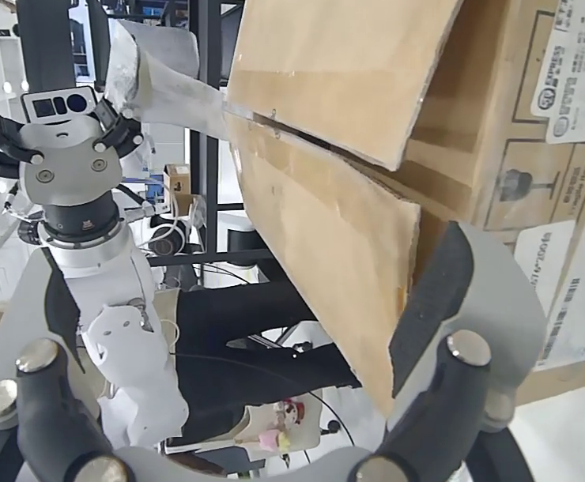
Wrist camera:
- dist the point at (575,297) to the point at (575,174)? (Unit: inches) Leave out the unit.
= 2.5
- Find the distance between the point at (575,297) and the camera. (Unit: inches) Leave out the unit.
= 7.0
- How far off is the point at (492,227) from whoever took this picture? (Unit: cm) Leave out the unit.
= 13.9
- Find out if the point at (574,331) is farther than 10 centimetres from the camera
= Yes
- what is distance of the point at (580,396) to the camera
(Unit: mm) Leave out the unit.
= 263
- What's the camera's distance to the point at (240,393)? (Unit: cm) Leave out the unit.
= 101.6
